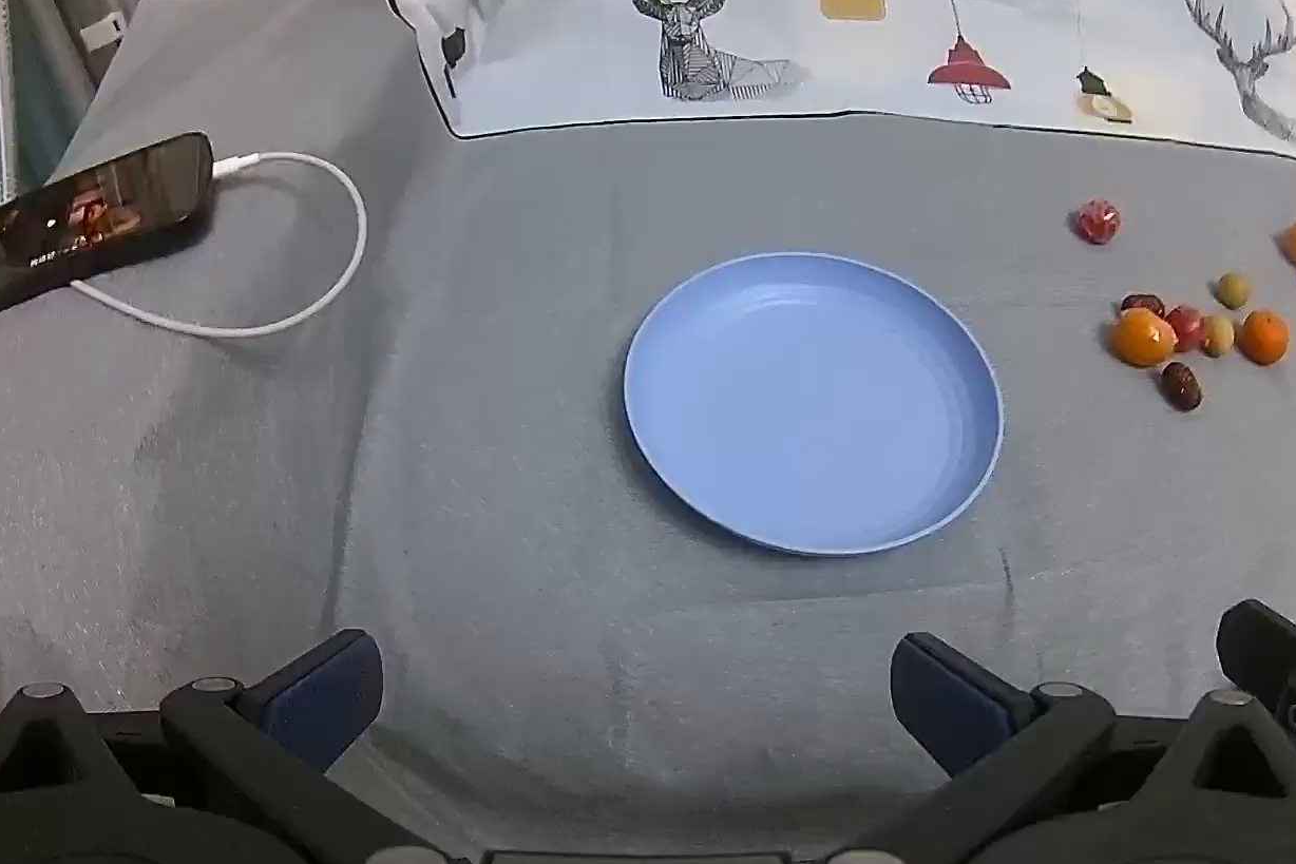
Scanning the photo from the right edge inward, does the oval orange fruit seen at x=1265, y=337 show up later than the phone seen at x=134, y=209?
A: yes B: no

B: no

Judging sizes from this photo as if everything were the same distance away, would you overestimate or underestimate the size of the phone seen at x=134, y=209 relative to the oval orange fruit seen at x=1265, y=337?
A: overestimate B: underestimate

A: overestimate

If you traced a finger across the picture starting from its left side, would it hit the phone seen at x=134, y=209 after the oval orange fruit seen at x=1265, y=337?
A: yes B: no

B: no

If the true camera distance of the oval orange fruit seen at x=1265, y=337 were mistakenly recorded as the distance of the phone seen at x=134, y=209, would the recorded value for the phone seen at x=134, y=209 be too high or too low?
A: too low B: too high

B: too high

